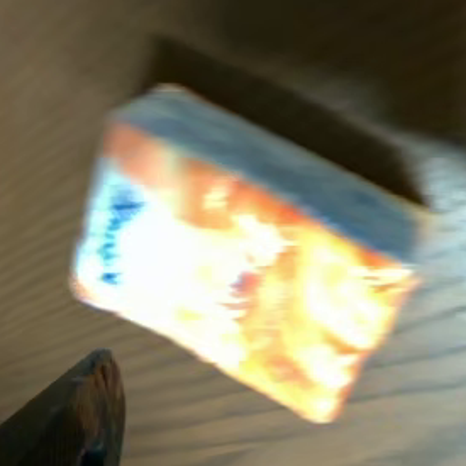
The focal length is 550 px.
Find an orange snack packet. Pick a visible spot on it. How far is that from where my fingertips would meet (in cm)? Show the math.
Where the fingertips would meet: at (287, 391), depth ≈ 9.5 cm
Orange snack packet: at (246, 251), depth ≈ 12.1 cm
Forward = object depth - fingertip depth = 12.1 - 9.5 = 2.6 cm
Right of the fingertips ≈ -0.9 cm
Down from the fingertips ≈ -2.1 cm
Straight-line distance = sqrt(forward^2 + right^2 + down^2) = sqrt(2.6^2 + (-0.9)^2 + (-2.1)^2) = 3.5 cm
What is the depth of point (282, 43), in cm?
12.6
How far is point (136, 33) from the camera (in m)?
0.14
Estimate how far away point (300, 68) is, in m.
0.13
